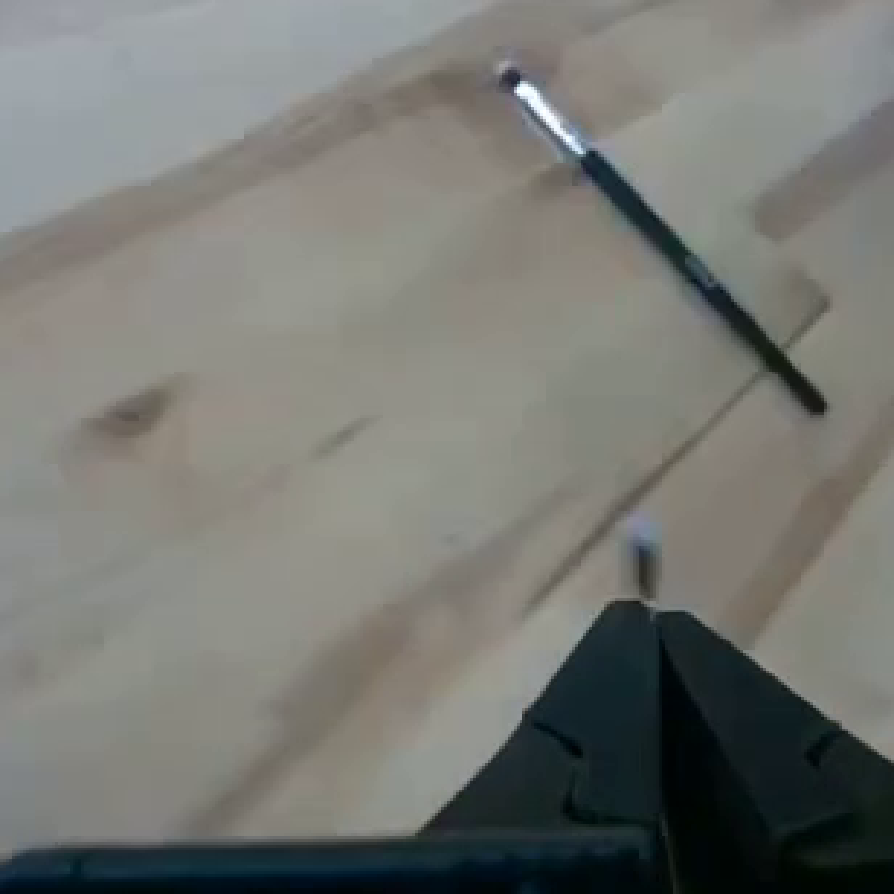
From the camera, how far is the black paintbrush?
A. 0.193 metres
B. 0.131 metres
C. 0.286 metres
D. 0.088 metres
C. 0.286 metres
